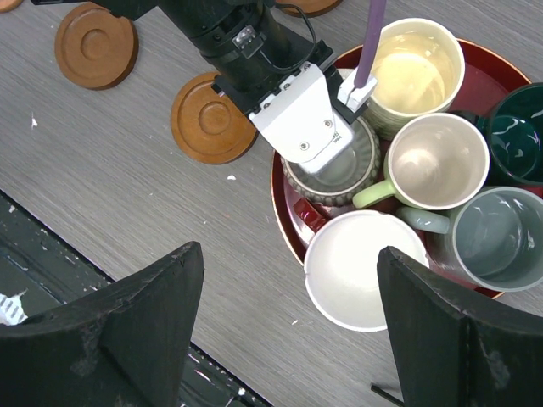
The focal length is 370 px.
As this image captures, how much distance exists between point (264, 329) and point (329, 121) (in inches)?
11.22

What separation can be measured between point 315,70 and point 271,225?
222mm

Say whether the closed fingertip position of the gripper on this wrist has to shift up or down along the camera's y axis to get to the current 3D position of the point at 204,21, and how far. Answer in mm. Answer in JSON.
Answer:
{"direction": "up", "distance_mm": 135}

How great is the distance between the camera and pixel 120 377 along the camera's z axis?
8.2cm

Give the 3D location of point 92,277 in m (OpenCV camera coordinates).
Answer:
(-0.225, 0.094, 0.477)

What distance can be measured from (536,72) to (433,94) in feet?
0.39

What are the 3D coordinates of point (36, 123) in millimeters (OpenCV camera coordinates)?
(-308, -105, 501)

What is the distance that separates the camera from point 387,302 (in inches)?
5.11

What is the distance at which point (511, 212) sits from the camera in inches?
14.63

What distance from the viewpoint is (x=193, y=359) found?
44.7cm

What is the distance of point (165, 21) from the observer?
0.47 m

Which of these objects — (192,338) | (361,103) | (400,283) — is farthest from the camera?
(192,338)

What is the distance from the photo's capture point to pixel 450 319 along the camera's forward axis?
0.08m

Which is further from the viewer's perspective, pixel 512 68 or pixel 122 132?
pixel 122 132

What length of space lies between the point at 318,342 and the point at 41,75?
0.49m

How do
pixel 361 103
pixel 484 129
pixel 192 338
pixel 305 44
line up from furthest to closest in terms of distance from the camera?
pixel 192 338
pixel 484 129
pixel 305 44
pixel 361 103

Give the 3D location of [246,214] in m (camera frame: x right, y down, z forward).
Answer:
(-0.029, 0.014, 0.439)

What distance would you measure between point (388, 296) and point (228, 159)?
0.33m

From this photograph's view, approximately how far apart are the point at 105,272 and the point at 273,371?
0.796 feet

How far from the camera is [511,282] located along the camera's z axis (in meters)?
0.31

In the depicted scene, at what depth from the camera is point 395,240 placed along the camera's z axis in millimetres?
329

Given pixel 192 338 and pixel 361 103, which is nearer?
pixel 361 103

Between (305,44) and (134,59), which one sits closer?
(305,44)

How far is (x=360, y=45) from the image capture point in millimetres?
388

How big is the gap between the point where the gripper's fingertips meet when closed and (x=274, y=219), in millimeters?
283

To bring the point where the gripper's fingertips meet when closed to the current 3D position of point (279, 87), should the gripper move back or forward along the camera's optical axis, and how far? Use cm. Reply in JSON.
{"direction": "forward", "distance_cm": 12.0}

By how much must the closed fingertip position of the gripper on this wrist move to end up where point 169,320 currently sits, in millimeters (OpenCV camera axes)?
(-38, 15, -37)
